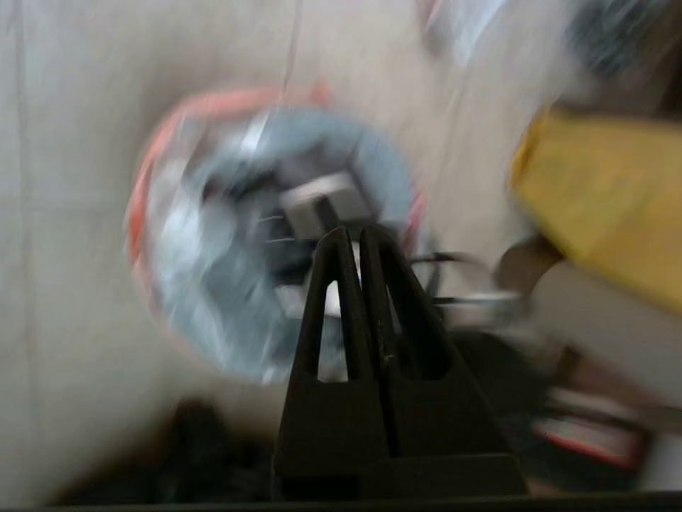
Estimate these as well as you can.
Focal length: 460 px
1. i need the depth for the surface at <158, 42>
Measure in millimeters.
~540 millimeters
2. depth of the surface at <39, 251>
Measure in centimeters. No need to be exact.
~55 centimeters
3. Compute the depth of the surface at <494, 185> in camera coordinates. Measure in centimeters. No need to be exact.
~91 centimeters
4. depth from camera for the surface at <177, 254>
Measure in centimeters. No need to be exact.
~34 centimeters
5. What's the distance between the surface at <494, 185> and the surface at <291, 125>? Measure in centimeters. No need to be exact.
~64 centimeters
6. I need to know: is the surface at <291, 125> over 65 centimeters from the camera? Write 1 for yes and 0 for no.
0
